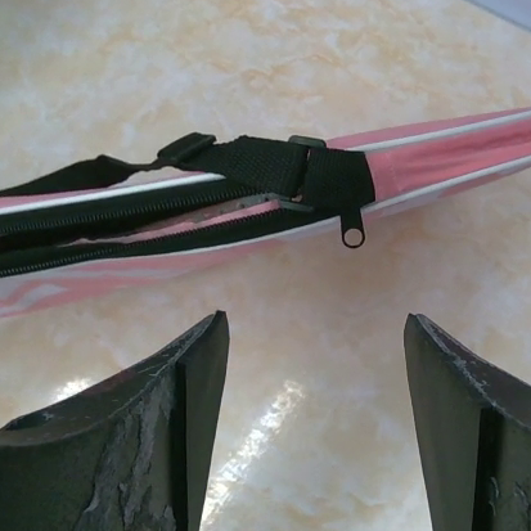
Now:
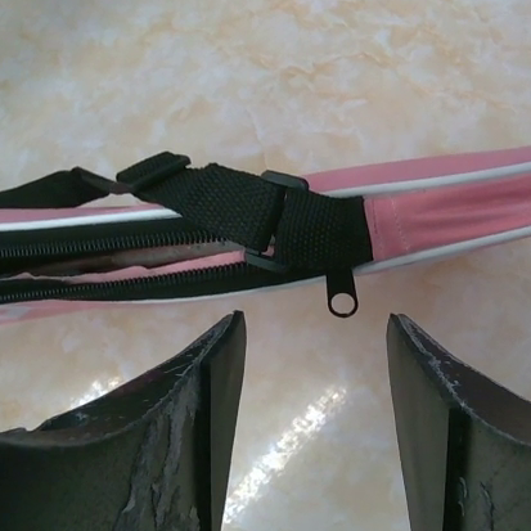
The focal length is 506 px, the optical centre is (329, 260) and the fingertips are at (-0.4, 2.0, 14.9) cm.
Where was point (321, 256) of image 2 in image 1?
[339, 197]
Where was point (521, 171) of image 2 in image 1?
[475, 128]
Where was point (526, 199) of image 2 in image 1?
[481, 150]
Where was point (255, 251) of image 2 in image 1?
[287, 198]
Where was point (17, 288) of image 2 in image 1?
[76, 251]
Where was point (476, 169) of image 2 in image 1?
[445, 131]
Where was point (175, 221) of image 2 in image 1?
[220, 182]
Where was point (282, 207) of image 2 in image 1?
[307, 162]
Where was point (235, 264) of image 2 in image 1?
[271, 211]
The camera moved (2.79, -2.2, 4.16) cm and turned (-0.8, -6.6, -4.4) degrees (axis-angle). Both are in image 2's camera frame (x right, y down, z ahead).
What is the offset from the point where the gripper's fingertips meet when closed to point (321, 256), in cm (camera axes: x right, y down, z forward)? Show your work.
In image 1: (339, 197)
Lens distortion: small
Corrected for the turn = (339, 197) rotated by (0.8, 6.6, 4.4) degrees = (403, 192)
Disparity in x = 403 - 321 = 82 px
Pixels from centre = 403 - 329 = 74 px
Depth = (focal length · move right - pixels from centre · move ahead) / disparity = (506 · 2.79 - 74 · 4.16) / 82 = (1411.74 - 307.84) / 82 = 1103.9 / 82 = 13.5 cm
Right of the camera = (x - centre x) · depth / focal length = (321 - 329) · 13.5 / 506 = -0.2 cm
Down from the camera = (y - centre y) · depth / focal length = (256 - 260) · 13.5 / 506 = -0.1 cm
From the fingertips = (right, down, depth) - fingertips = (-0.2, -0.1, 13.5) - (-0.4, 2.0, 14.9) = (0.2, -2.1, -1.4) cm
Is that point where the fingertips would close? no
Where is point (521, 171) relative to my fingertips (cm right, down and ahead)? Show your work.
In image 1: (475, 128)
Lens distortion: small
Corrected for the turn = (475, 128) rotated by (0.8, 6.6, 4.4) degrees = (552, 129)
Disparity in y = 129 - 171 = -42 px
Pixels from centre = 129 - 260 = -131 px
Depth = (focal length · move down - pixels from centre · move ahead) / disparity = (506 · (-2.2) - (-131) · 4.16) / (-42) = (-1113.2 - (-544.96)) / (-42) = -568.24 / (-42) = 13.5 cm
Right of the camera = (x - centre x) · depth / focal length = (521 - 329) · 13.5 / 506 = 5.1 cm
Down from the camera = (y - centre y) · depth / focal length = (171 - 260) · 13.5 / 506 = -2.4 cm
From the fingertips = (right, down, depth) - fingertips = (5.1, -2.4, 13.5) - (-0.4, 2.0, 14.9) = (5.5, -4.4, -1.4) cm
Is that point where the fingertips would close? no
